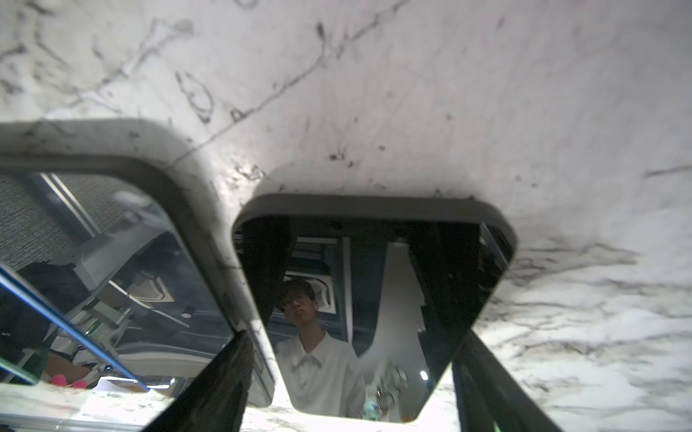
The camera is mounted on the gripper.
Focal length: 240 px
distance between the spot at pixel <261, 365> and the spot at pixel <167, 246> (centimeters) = 4.9
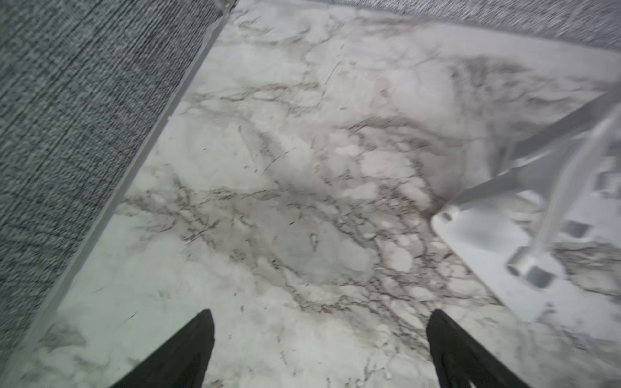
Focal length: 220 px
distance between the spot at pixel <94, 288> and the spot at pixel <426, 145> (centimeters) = 36.2
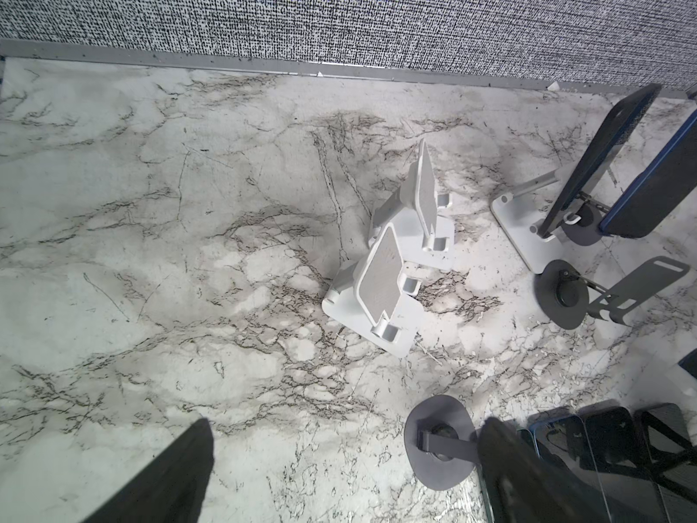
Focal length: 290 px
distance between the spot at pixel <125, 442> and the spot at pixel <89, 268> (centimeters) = 15.8
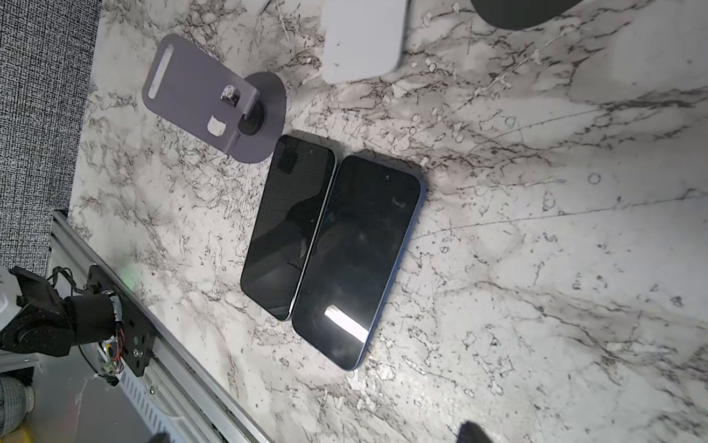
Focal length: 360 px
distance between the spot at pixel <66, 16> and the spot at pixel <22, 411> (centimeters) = 71.5
